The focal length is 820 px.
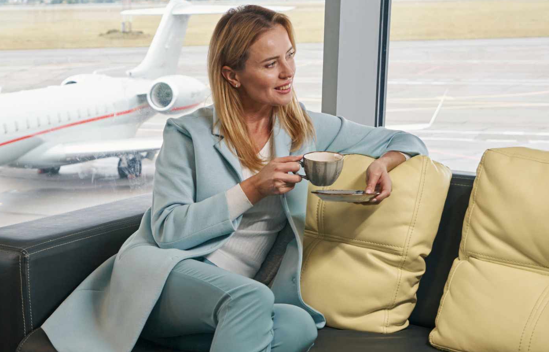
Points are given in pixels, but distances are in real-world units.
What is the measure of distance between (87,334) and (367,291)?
712 mm

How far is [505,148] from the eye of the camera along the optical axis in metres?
2.06

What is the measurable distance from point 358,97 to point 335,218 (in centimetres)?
96

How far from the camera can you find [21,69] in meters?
4.32

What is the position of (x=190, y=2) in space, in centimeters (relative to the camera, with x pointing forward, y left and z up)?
(371, 37, 77)

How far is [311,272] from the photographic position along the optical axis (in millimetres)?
2187

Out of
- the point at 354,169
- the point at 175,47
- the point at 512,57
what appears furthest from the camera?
the point at 175,47

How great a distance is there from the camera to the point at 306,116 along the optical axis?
226 cm

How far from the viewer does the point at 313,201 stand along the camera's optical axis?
2.25 meters

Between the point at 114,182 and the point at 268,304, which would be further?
the point at 114,182

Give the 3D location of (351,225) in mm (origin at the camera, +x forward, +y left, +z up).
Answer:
(2166, -203, -132)

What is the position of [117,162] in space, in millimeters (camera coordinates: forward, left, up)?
(4039, 764, 66)

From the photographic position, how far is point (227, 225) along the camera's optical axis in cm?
199

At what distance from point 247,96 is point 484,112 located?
1.10m

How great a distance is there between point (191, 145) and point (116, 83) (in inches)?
79.8

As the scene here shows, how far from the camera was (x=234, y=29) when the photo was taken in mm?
2175

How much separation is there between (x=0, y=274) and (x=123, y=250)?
12.1 inches

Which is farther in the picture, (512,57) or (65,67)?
(65,67)

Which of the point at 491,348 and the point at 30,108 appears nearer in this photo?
the point at 491,348

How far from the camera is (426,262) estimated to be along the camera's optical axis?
87.0 inches

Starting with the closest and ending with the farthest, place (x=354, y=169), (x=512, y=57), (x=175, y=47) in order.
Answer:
1. (x=354, y=169)
2. (x=512, y=57)
3. (x=175, y=47)

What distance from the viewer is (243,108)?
7.32ft

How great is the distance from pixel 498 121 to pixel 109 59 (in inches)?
78.3
